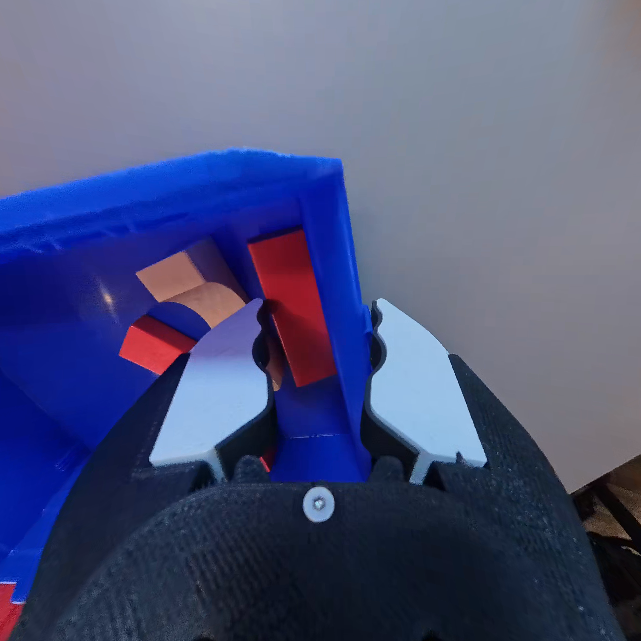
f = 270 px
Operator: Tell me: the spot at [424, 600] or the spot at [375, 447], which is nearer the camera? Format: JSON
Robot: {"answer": "spot at [424, 600]"}
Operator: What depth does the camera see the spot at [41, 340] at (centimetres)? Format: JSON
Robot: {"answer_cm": 19.3}
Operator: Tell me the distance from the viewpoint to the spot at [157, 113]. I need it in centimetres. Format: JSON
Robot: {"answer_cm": 12.8}
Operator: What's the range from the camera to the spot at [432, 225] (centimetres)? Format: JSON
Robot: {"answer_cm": 15.2}
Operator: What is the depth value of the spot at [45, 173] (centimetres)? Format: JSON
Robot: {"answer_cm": 14.2}
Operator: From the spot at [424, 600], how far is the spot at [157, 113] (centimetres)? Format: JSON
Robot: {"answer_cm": 18.9}
